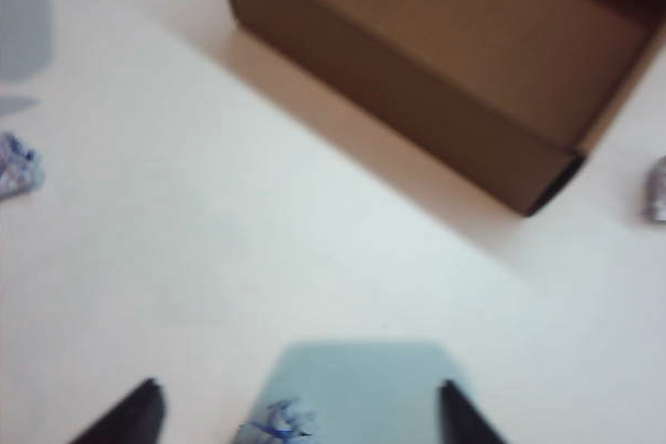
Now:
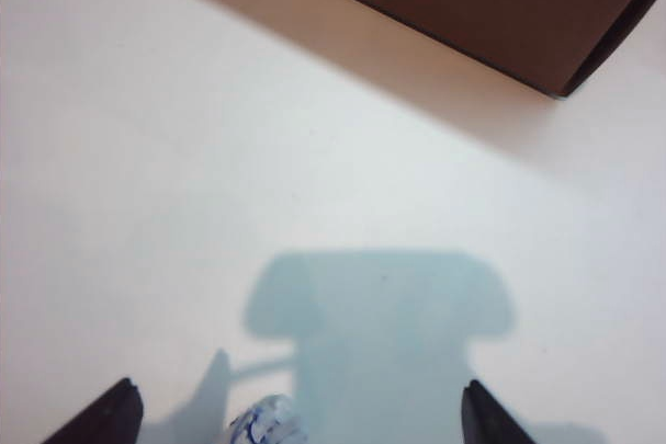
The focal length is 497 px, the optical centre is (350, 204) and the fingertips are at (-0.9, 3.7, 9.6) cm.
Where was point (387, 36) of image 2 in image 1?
[404, 151]
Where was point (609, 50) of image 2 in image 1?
[555, 193]
